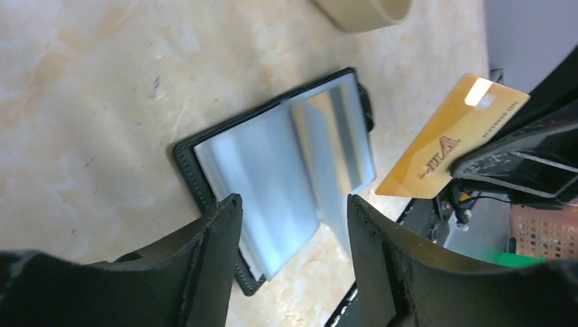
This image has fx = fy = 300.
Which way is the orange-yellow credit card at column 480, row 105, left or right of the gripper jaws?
It's right for the orange-yellow credit card at column 480, row 105.
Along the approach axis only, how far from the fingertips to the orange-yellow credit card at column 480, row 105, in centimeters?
Roughly 4.3 centimeters ahead of the tips.
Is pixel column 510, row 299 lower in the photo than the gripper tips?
Yes.
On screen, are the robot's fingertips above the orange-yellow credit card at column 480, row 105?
No.
